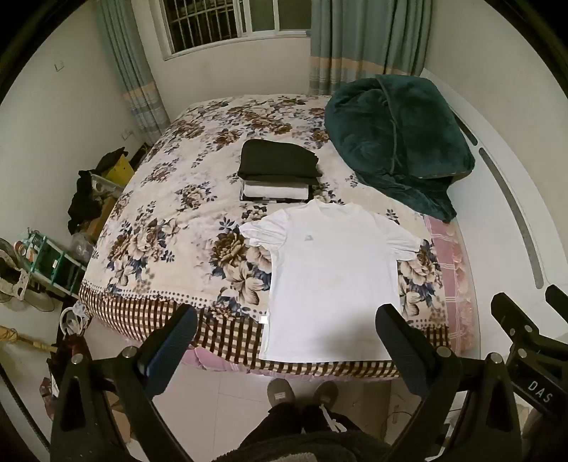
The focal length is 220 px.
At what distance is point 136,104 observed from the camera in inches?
60.65

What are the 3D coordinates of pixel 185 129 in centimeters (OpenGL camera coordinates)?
(-73.3, 80.4, -129.8)

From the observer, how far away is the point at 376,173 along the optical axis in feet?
3.05

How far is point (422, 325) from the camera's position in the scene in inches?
22.26

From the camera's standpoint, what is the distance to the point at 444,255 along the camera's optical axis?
717 mm

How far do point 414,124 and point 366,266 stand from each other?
772 millimetres

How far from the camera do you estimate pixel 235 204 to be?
35.35 inches

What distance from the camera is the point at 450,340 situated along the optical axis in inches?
21.14

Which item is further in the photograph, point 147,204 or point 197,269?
point 147,204

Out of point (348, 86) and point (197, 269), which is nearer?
point (197, 269)

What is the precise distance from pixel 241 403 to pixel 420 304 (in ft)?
3.12

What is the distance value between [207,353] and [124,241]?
675mm

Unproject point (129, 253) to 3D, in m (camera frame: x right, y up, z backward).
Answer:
(-0.710, -0.055, -0.796)

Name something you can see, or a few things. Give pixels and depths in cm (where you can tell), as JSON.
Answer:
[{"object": "bed", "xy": [170, 213], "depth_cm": 89.2}, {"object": "cluttered rack", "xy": [53, 259]}, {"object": "short-sleeved T-shirt", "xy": [330, 281], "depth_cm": 67.2}, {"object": "heaped dark green blanket", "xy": [398, 135], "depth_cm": 88.8}]

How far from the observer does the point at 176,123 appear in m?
1.38

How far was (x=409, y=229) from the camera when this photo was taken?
2.554 feet

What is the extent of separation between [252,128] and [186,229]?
76.6 cm

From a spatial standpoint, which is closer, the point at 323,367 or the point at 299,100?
the point at 323,367
